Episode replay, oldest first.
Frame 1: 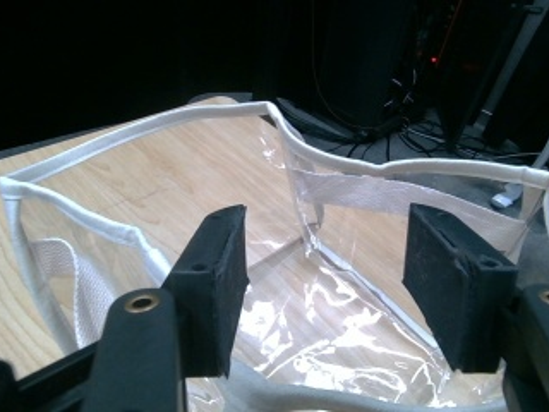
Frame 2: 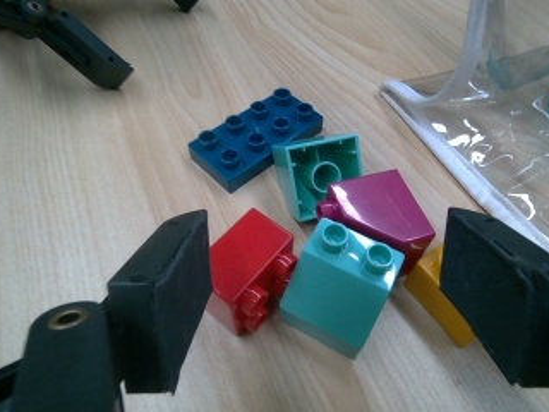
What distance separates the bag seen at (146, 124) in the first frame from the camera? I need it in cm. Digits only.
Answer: 26.9
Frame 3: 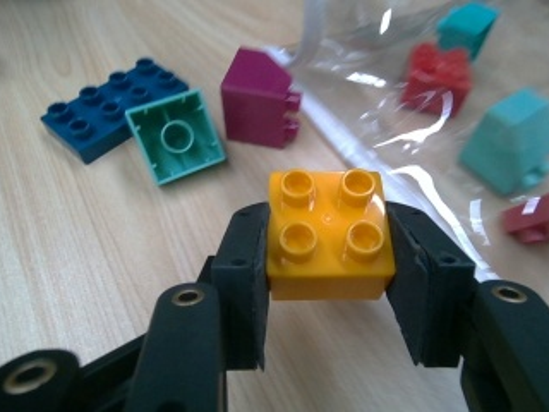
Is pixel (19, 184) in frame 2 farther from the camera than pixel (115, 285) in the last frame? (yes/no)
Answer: yes
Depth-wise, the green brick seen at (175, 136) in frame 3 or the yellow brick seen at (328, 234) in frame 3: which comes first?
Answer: yellow brick
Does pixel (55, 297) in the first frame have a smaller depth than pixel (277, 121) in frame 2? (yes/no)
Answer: no
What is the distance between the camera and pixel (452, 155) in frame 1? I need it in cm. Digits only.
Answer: 173.7
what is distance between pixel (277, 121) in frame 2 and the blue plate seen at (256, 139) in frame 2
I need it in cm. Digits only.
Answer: 1.5
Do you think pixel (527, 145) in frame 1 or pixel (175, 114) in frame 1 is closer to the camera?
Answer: pixel (175, 114) in frame 1
